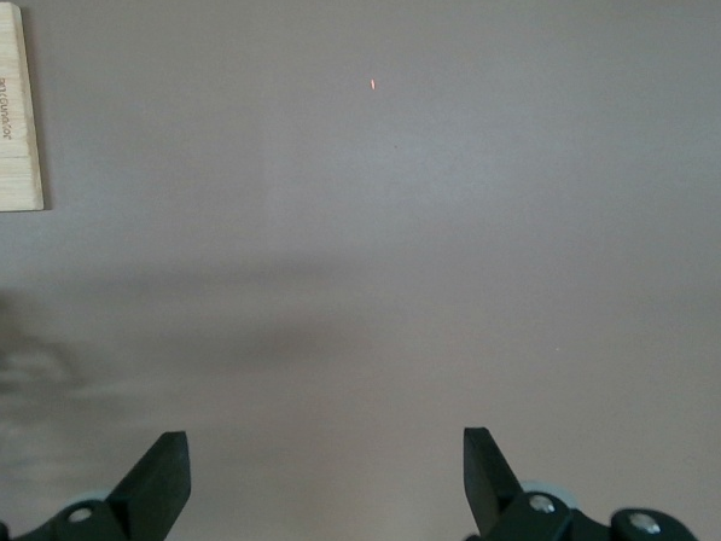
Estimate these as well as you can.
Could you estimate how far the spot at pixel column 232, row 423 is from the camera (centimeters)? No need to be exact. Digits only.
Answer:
62
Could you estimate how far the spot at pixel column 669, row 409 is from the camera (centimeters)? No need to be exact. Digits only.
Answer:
62
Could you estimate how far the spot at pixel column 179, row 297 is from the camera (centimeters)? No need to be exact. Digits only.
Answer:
59
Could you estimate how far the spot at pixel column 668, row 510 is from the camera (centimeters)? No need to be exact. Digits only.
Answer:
64
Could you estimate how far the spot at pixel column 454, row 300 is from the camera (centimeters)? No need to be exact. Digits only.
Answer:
60
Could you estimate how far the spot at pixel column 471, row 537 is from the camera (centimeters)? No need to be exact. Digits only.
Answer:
9
